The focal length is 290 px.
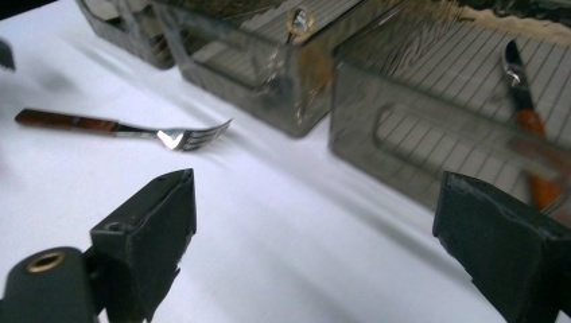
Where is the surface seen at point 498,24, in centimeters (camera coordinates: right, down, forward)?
(21.9, -14.0, 29.8)

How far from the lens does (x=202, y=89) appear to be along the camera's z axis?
271 mm

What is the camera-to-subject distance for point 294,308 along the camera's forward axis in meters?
0.148

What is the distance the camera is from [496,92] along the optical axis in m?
0.237

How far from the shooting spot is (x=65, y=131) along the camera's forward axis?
0.821 feet

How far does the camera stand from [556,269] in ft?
0.194

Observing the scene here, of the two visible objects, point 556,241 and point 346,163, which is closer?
point 556,241

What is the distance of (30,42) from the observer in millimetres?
365

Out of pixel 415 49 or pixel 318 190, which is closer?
pixel 318 190

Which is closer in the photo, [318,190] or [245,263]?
[245,263]

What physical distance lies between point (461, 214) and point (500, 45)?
27.9cm

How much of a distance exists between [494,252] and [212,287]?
13.4 centimetres

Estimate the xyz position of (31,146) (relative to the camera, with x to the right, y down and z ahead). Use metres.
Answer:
(-0.212, -0.013, 0.242)

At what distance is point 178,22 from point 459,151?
226mm

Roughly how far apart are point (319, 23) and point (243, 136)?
0.623ft

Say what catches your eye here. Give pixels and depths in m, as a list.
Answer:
- fork [133, 128]: 0.238 m
- knife [528, 115]: 0.208 m

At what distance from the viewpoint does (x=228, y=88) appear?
23.5 cm

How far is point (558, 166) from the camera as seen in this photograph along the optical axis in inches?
4.35
